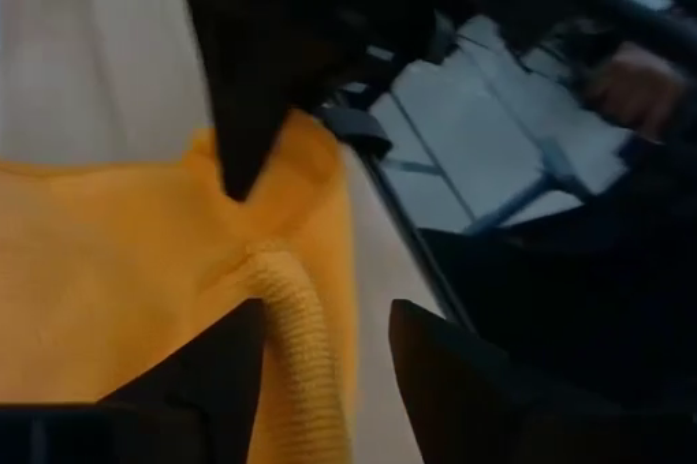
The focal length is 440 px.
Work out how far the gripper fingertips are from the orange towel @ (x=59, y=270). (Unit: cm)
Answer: roughly 9.2 cm
